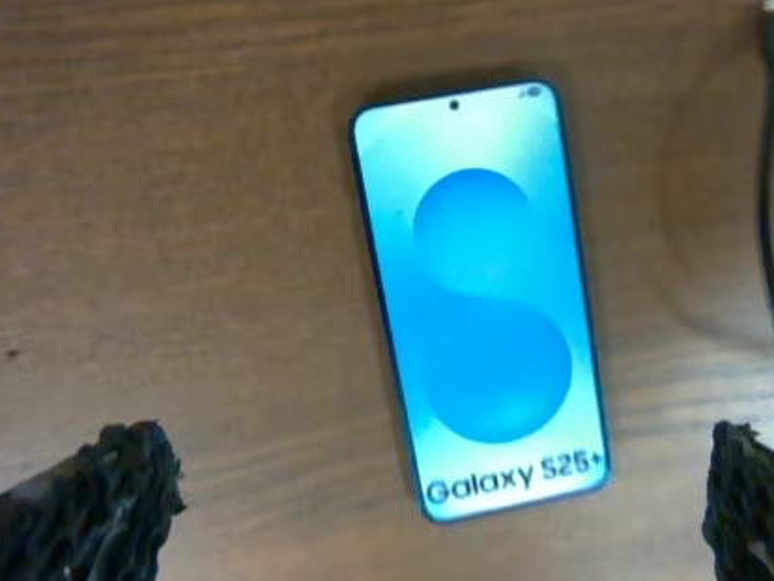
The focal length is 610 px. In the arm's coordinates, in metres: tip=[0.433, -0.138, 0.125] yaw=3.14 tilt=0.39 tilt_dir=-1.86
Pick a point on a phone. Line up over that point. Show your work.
Phone: at (458, 154)
Going straight down, the gripper lands at: (410, 311)
Offset right in the image: about 0.017 m
Offset up in the image: about 0.056 m
Image right, in the arm's axes = (cos(yaw), sin(yaw)) = (cos(3.14), sin(3.14)) = (-1.000, 0.002)
Image up, in the arm's axes = (-sin(yaw), cos(yaw)) = (-0.002, -1.000)
Move = offset right * image right + offset up * image up = 0.017 * (-1.000, 0.002) + 0.056 * (-0.002, -1.000) = (-0.017, -0.056) m
Goal = tip + move = (0.433, -0.138) + (-0.017, -0.056) = (0.416, -0.194) m
Distance to move = sqrt((-0.017)^2 + (-0.056)^2) = 0.059 m
Lined up to begin with (within 0.02 m)? 0.059 >= 0.02, so no
